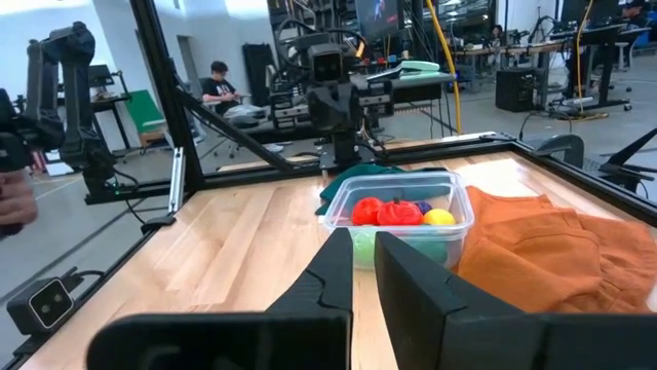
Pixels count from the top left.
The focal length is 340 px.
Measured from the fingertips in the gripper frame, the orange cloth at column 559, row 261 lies 8.3 inches to the right, 4.7 inches down and 6.9 inches forward.
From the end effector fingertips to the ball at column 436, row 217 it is 13.3 inches.
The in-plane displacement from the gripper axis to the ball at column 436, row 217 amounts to 5.0 inches to the right and 5.0 inches down.
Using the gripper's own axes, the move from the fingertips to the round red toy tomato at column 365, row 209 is 1.7 inches to the right, 5.1 inches down and 12.6 inches forward.
